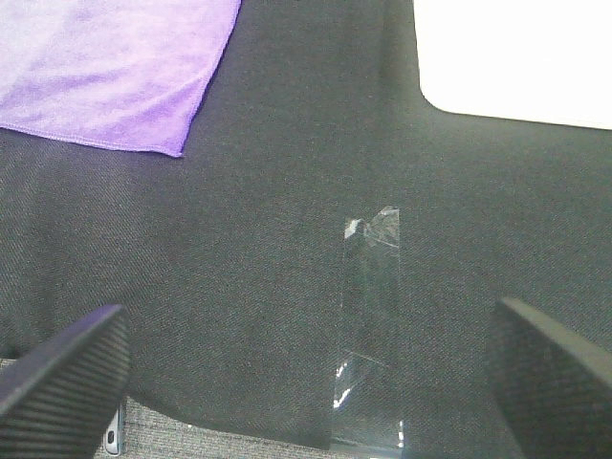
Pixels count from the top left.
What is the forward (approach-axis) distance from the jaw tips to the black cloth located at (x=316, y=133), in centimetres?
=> approx. 32.4 cm
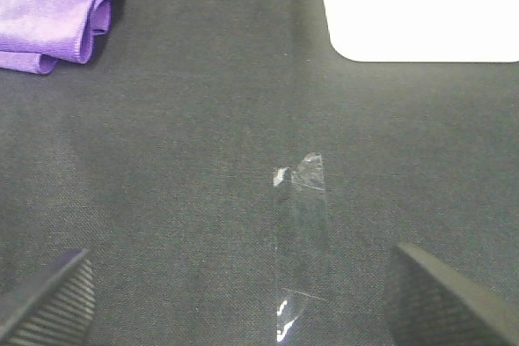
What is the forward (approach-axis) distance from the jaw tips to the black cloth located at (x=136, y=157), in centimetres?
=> approx. 26.8 cm
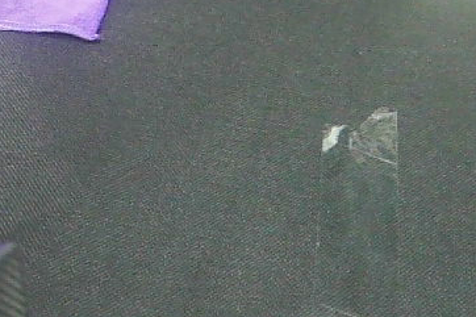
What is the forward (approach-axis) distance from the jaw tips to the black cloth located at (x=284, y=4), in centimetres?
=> approx. 32.6 cm
